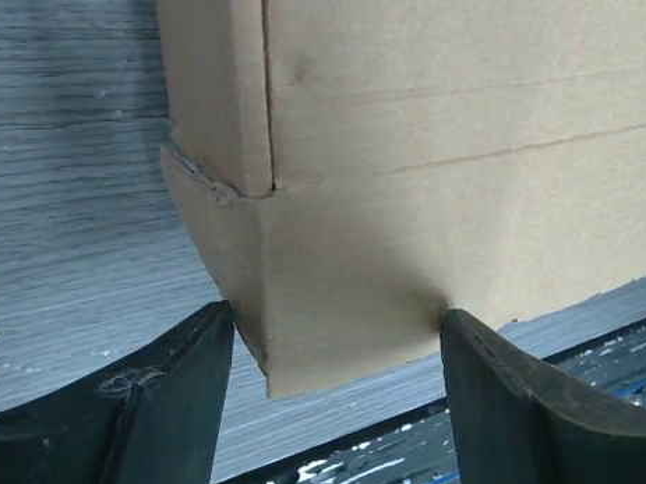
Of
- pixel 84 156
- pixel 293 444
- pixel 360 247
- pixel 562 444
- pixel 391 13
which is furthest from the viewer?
pixel 293 444

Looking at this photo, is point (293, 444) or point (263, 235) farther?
point (293, 444)

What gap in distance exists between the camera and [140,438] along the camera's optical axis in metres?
0.083

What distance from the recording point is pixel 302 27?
9.6cm

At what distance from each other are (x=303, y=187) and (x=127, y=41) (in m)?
0.070

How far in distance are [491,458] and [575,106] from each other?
0.093 meters

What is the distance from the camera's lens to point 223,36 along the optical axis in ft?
0.321

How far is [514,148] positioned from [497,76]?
0.068ft

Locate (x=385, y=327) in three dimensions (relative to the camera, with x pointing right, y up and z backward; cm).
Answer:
(1.6, -2.2, -13.9)

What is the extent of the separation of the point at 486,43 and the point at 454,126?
19 mm

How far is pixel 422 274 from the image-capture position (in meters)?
0.137

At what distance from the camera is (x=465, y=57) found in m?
0.116

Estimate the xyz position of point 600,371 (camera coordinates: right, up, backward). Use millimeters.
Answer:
(195, -91, -375)

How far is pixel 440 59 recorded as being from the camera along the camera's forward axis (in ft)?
0.370

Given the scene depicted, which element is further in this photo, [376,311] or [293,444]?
[293,444]

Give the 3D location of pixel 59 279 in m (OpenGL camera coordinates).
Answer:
(-0.077, -0.011, -0.162)

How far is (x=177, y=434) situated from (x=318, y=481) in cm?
18.9

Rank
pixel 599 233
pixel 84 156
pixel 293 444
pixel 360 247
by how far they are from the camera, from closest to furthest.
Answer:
1. pixel 360 247
2. pixel 84 156
3. pixel 599 233
4. pixel 293 444

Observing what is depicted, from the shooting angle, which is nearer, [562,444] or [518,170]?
[562,444]

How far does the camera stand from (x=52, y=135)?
14.4cm

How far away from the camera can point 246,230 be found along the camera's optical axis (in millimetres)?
114

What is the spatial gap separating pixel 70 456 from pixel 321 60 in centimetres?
7.5

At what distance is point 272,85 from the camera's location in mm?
99
